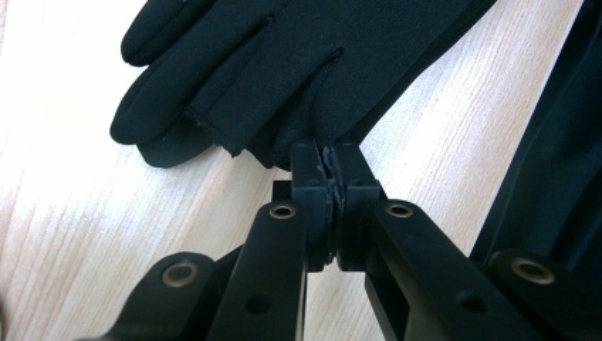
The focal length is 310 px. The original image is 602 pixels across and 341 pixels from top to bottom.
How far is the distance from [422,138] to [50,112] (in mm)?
180

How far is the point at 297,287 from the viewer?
55 millimetres

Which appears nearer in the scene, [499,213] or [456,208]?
[456,208]

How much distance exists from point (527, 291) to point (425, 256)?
0.017m

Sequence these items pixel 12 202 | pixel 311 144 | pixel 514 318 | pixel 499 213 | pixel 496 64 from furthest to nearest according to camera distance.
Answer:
pixel 499 213 → pixel 496 64 → pixel 12 202 → pixel 311 144 → pixel 514 318

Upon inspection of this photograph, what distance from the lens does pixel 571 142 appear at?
0.600ft

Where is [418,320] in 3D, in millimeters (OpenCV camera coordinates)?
(21, 27, 56)

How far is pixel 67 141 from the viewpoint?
0.143 m

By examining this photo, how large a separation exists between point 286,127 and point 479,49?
0.116m

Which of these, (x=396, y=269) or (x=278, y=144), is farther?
(x=278, y=144)

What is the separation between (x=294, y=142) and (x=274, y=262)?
6.4 centimetres

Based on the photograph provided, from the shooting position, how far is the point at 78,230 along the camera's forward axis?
14.4 cm

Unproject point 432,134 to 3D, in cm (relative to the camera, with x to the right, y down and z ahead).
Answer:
(6.8, -1.9, 15.9)

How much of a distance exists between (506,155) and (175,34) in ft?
0.569

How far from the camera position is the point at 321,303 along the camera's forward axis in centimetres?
15.5

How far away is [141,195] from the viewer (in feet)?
0.480

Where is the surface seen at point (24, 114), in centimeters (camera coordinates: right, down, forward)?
(-12.8, -2.6, 14.1)

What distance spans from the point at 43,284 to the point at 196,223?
75 millimetres

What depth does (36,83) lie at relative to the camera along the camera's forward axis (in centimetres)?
14.2

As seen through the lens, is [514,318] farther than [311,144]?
No

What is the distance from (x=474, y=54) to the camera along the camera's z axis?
0.161m

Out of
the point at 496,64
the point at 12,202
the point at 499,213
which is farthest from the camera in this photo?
the point at 499,213

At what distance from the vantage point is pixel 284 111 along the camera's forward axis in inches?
4.98
